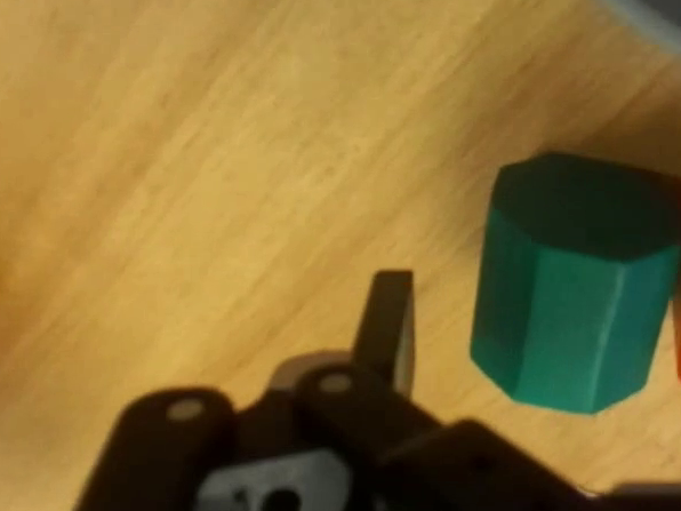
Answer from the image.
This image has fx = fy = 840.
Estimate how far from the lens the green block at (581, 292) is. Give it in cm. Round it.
I'd estimate 14 cm.

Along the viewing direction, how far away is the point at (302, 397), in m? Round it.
Close to 0.12 m.

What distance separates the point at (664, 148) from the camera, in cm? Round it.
It's roughly 16 cm from the lens.

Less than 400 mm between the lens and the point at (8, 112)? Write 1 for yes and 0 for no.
1

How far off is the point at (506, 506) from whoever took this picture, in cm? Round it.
Around 8 cm.

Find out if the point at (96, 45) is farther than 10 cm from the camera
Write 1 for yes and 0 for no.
1

